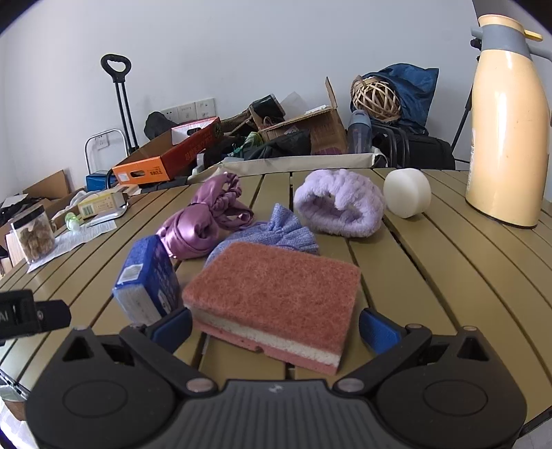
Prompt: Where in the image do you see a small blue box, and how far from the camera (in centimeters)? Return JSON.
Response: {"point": [147, 278], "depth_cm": 14.7}

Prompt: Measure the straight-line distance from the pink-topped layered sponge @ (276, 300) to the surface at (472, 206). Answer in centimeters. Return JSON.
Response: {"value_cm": 35.5}

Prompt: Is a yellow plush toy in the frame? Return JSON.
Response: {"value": false}

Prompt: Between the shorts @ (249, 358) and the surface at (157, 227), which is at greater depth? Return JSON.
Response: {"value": null}

